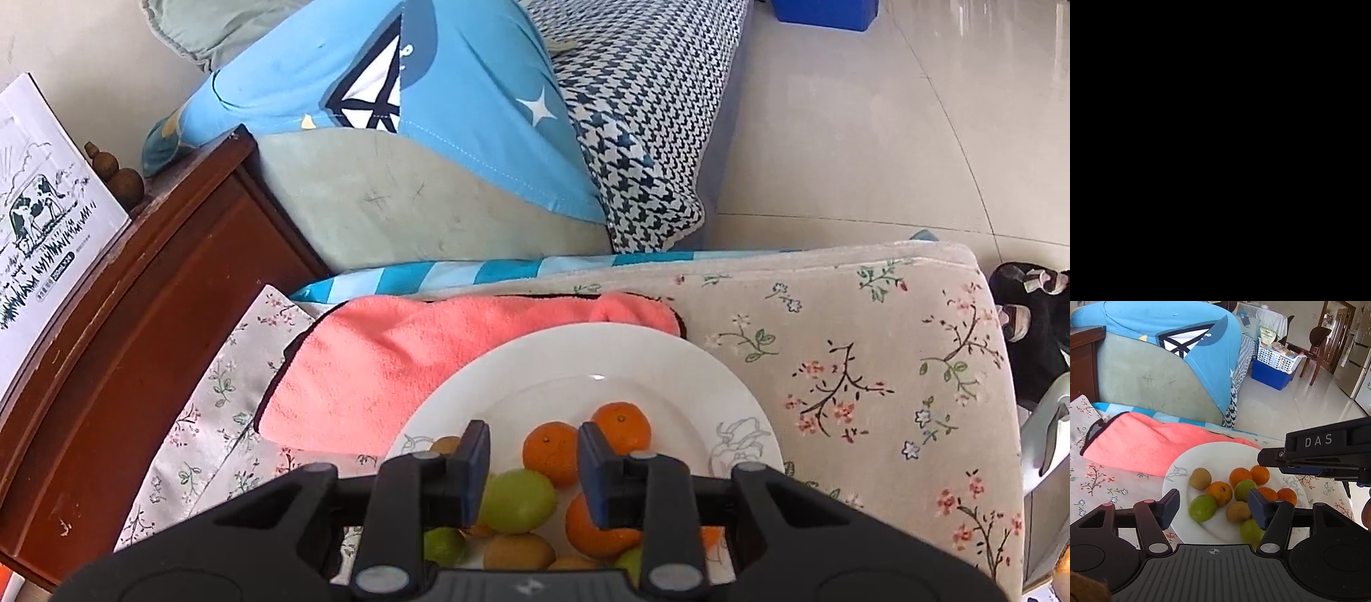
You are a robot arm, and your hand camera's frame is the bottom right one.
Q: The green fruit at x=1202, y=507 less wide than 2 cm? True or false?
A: false
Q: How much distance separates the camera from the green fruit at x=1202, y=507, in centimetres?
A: The depth is 20.3 cm.
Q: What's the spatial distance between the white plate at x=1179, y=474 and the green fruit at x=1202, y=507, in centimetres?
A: My estimate is 6.6 cm.
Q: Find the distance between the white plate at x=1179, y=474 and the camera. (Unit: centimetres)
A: Close to 25.1 cm.
